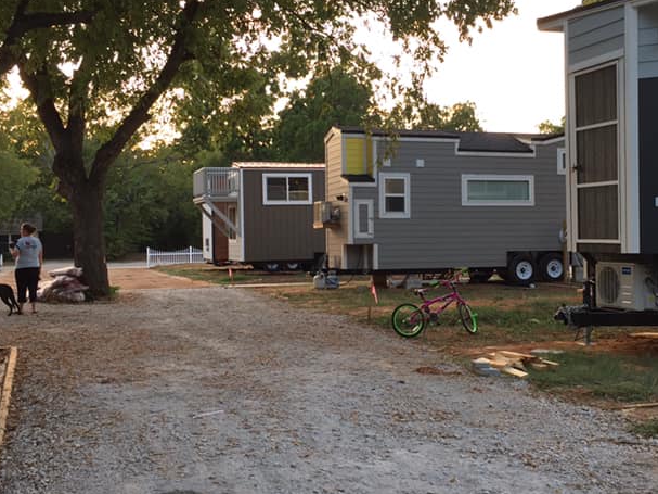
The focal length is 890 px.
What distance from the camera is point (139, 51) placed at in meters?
13.3

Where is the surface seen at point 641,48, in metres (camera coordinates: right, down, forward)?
(3.11, -1.98, 8.72)

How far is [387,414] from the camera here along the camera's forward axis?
22.1ft

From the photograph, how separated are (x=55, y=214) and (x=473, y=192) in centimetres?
3728

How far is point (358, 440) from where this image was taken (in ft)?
19.4

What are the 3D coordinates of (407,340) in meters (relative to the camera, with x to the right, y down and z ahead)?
(0.99, 1.18, 11.27)

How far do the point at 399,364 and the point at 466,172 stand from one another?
1163 centimetres

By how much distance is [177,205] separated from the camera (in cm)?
5220

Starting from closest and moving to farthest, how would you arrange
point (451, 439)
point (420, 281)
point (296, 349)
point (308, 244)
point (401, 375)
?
point (451, 439) < point (401, 375) < point (296, 349) < point (420, 281) < point (308, 244)

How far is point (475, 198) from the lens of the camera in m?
20.3

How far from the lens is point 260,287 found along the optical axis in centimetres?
2217

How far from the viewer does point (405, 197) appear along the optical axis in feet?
65.3

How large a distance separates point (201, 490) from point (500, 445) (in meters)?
1.98

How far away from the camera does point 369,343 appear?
35.9 feet

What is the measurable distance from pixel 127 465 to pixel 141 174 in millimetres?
47637

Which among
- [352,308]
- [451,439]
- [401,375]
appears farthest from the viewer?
[352,308]

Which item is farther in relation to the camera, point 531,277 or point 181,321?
point 531,277

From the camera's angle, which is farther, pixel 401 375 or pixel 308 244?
pixel 308 244

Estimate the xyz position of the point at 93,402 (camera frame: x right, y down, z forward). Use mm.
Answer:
(-1925, 1270, 7467)

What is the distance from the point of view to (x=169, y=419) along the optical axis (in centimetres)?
667

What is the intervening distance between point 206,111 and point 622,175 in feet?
37.0

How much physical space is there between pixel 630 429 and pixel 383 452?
71.0 inches

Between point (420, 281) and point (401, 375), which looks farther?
point (420, 281)
